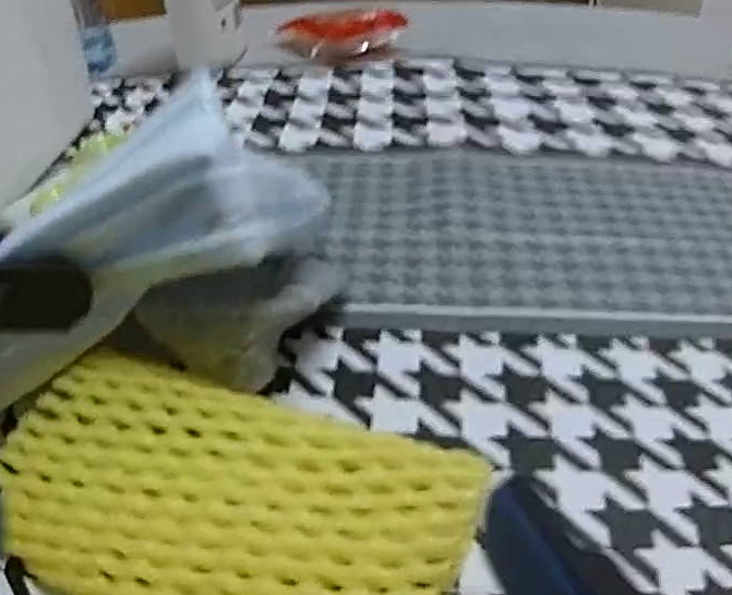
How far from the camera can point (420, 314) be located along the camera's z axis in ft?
0.703

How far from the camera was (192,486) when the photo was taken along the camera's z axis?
0.142 m

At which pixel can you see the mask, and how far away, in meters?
[152, 182], 0.147 meters

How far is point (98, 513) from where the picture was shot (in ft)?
0.453

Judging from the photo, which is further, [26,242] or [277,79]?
[277,79]

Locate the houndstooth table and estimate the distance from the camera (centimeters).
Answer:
(730, 427), 17.1 centimeters

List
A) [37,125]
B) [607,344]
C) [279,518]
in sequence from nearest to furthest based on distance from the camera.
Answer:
[279,518] → [607,344] → [37,125]

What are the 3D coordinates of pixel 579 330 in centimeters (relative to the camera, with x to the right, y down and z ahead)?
(6.8, 1.0, 20.5)

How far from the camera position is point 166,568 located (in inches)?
5.07

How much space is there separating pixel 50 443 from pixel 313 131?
0.217 meters

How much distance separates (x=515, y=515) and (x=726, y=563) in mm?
81

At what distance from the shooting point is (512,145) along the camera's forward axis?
304mm

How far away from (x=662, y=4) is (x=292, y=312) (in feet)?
5.006

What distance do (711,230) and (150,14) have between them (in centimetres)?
162.6

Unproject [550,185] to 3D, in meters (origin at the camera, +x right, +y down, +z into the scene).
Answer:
(0.080, -0.047, 0.276)

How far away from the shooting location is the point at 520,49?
412 millimetres

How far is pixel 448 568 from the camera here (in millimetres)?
129

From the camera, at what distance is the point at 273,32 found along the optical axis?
46.2 centimetres

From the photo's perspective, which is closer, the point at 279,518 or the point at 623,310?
the point at 279,518
